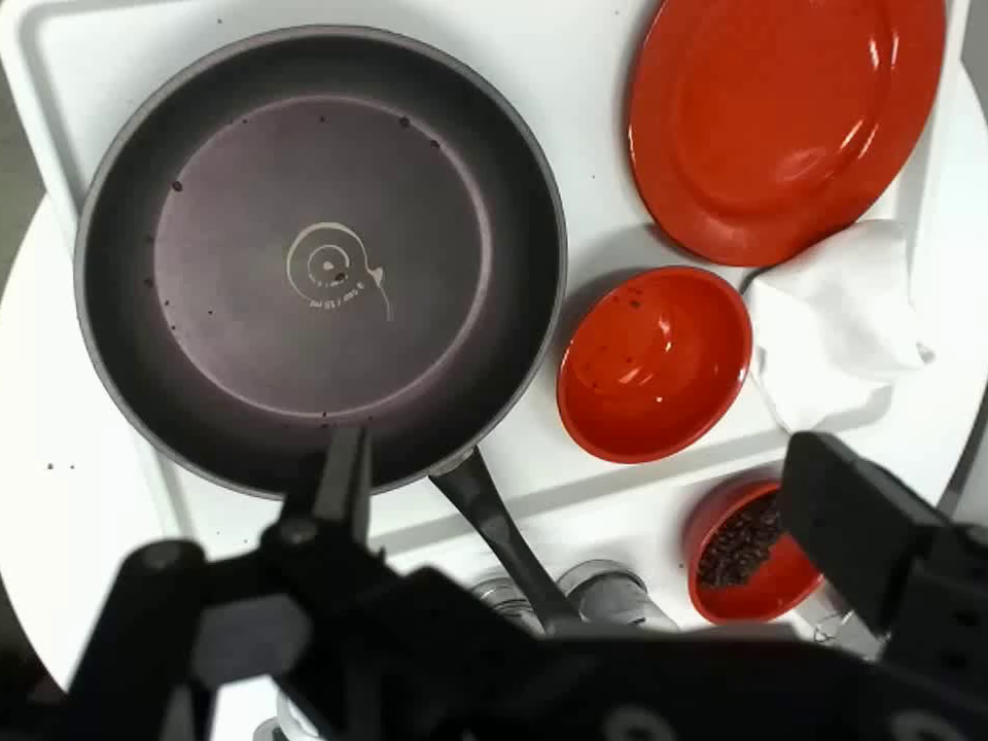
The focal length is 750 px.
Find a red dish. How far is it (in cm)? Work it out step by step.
Pixel: (657, 358)
Endpoints: (578, 441), (732, 287)
Span in pixels = sqrt((732 - 578)^2 + (441 - 287)^2) = 218 px
Actual span: about 16.6 cm
Depth = focal length * actual span / span in pixels = 750 * 16.6 / 218 = 57.1 cm
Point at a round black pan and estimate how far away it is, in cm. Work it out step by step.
Pixel: (322, 243)
Endpoints: (83, 332), (555, 322)
Span in pixels = sqrt((555 - 83)^2 + (332 - 322)^2) = 472 px
Actual span: about 31.0 cm
Depth = focal length * actual span / span in pixels = 750 * 31.0 / 472 = 49.3 cm
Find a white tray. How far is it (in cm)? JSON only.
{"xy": [94, 53], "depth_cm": 44.5}
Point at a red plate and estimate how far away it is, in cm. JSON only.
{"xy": [784, 85], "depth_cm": 56.3}
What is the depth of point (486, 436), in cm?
57.0
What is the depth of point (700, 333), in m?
0.62
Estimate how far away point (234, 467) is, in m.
0.52
